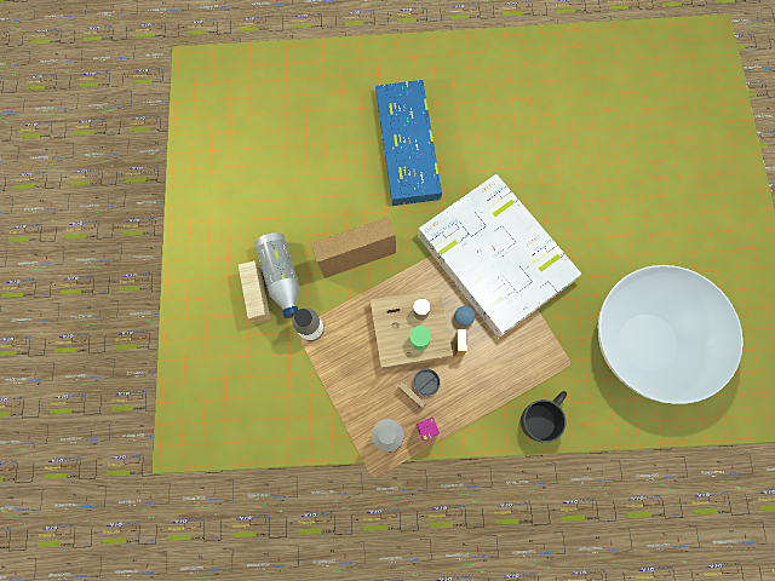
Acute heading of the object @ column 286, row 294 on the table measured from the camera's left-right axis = 72°
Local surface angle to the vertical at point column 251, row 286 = 89°
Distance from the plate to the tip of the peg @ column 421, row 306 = 48 mm
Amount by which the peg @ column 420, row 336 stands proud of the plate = 45 mm
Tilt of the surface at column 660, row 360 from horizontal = 0°
